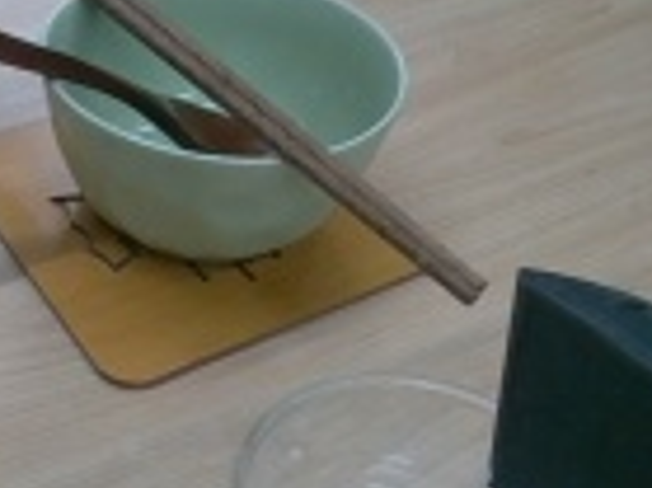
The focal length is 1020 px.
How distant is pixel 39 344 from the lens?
0.318 meters

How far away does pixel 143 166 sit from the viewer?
30.3 centimetres

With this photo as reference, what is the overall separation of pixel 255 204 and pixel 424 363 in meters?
0.081

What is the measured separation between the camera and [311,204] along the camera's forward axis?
32.7 cm

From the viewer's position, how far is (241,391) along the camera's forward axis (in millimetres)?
323

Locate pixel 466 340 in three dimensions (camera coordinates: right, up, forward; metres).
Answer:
(0.045, -0.033, 0.362)

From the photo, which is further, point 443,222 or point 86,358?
point 443,222

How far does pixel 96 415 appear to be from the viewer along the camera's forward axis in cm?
30.3

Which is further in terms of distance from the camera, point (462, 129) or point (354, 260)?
point (462, 129)

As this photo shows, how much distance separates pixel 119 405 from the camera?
30.7 centimetres

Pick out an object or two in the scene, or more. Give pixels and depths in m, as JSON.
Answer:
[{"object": "spoon", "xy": [16, 49], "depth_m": 0.298}]

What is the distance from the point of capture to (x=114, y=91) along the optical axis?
1.074 feet

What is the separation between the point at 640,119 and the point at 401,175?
0.409 feet

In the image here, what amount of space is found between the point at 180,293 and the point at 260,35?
0.110m

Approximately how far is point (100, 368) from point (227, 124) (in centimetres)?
10.9

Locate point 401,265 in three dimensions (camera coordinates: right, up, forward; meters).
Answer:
(0.024, -0.008, 0.380)

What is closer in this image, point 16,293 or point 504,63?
point 16,293

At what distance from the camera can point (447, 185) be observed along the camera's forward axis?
426 mm
